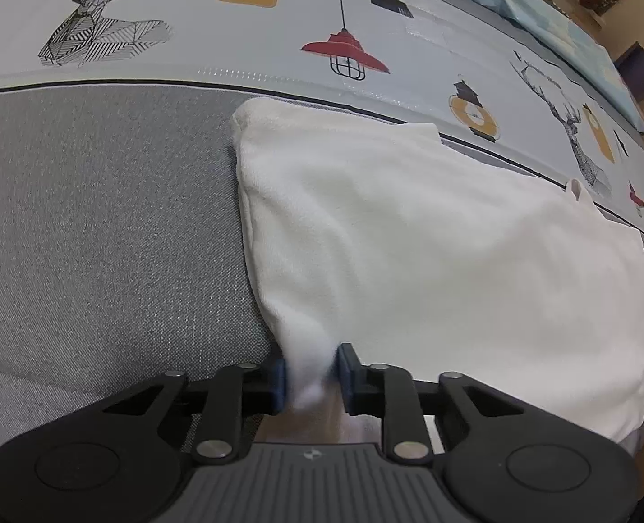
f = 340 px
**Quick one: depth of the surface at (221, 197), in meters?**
That's 0.178 meters.

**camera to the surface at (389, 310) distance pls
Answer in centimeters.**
16.6 centimeters or so.

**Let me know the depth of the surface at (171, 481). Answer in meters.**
About 0.047 meters from the camera.

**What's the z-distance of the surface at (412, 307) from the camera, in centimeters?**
It's 17.2 centimeters away.

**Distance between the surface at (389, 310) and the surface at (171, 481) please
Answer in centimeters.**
That's roughly 13.5 centimeters.

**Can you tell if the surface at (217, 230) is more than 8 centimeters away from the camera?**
yes

